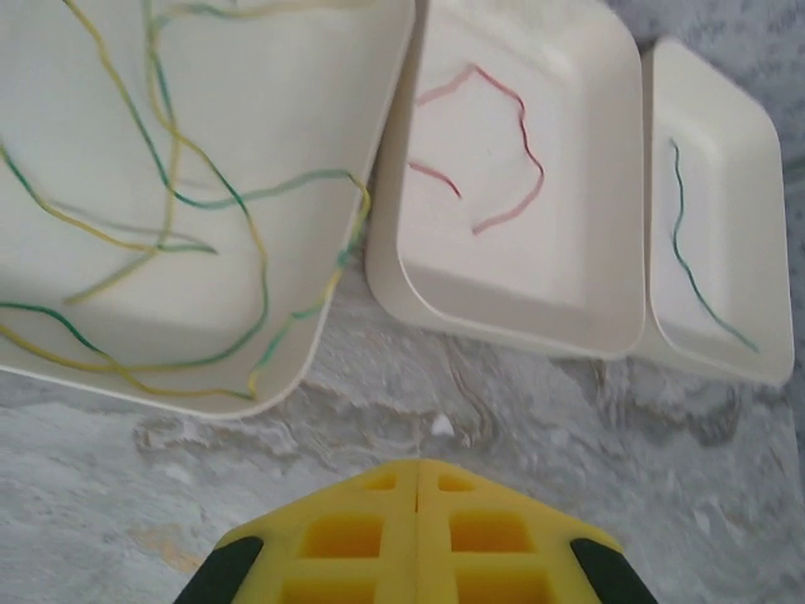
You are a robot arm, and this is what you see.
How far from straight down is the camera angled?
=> around 30 degrees
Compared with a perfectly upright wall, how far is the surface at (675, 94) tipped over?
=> around 7 degrees
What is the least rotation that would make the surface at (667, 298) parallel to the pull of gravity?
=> around 89 degrees
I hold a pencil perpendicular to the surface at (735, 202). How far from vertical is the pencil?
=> around 85 degrees
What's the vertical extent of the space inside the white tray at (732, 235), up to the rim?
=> around 3 inches
